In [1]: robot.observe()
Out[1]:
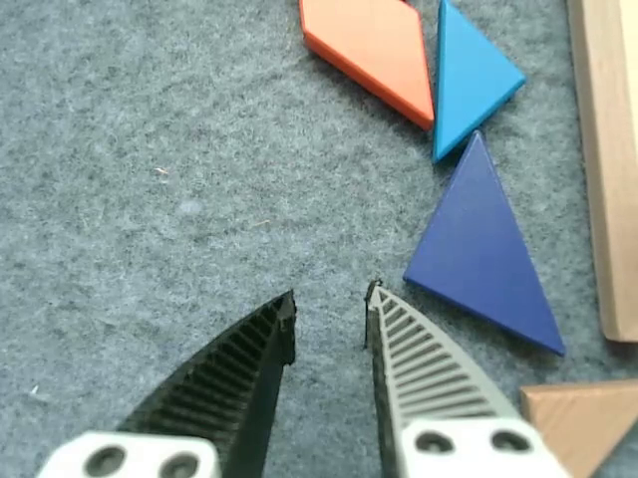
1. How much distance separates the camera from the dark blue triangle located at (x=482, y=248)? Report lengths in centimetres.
12.4 centimeters.
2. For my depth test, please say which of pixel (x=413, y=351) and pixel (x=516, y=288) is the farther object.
Pixel (x=516, y=288).
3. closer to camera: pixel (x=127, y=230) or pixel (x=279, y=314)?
Pixel (x=279, y=314).
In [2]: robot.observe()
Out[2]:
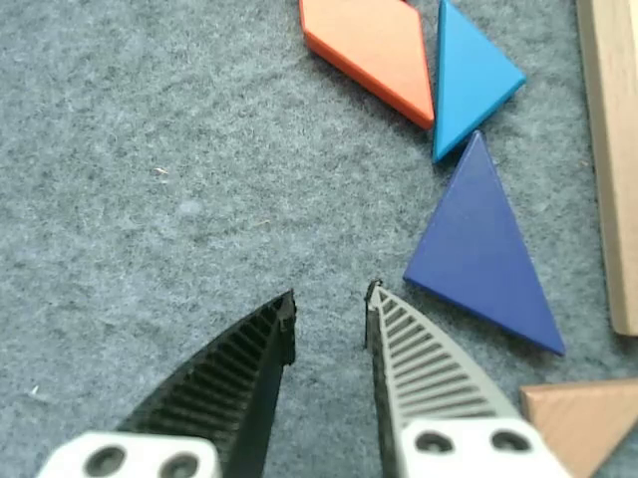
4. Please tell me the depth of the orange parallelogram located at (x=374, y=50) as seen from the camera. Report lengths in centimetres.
13.3 centimeters.
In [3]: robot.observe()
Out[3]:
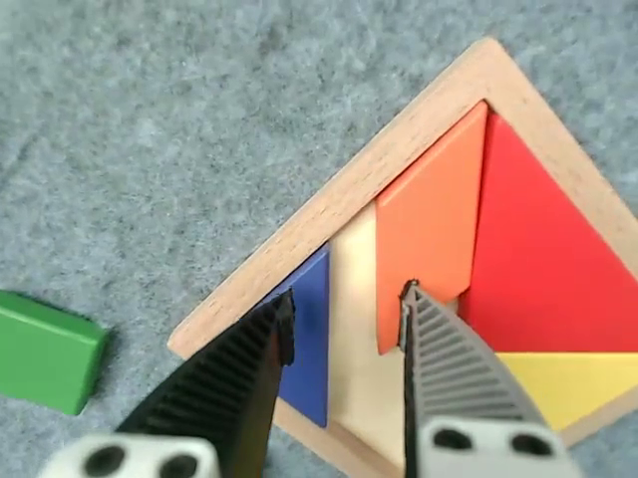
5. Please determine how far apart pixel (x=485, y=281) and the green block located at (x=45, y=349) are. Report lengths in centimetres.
13.1 centimeters.
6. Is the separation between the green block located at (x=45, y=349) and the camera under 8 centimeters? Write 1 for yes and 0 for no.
0
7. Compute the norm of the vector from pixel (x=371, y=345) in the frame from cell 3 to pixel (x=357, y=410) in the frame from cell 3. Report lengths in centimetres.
2.8 centimeters.
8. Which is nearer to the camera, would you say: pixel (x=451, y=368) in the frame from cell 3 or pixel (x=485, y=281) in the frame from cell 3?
Pixel (x=451, y=368) in the frame from cell 3.
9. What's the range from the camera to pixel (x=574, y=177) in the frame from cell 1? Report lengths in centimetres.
13.3 centimeters.
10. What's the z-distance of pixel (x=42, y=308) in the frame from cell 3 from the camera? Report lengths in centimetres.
13.8 centimeters.
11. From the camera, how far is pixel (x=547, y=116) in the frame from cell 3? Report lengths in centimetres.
10.7 centimeters.
